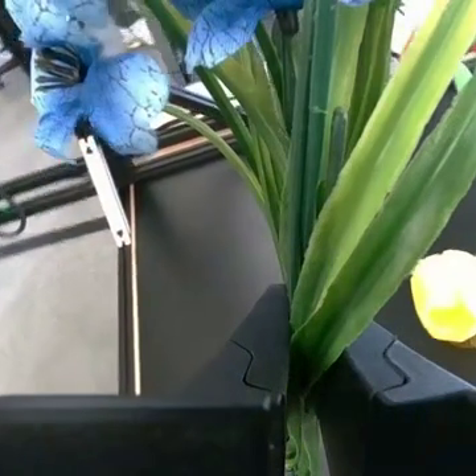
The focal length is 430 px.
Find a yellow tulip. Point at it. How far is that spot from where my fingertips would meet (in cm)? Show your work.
Where the fingertips would meet: pixel (306, 307), depth ≈ 10.9 cm
Yellow tulip: pixel (454, 282), depth ≈ 16.7 cm
Ahead = object depth − fingertip depth = 16.7 − 10.9 = 5.8 cm
Right of the fingertips ≈ 6.3 cm
Down from the fingertips ≈ 0.0 cm
Straight-line distance = √(ahead² + right² + down²) = √(5.8² + 6.3² + 0.0²) = 8.6 cm
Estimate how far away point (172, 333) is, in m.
0.52
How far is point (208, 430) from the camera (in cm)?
3.4
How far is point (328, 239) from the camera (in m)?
0.08
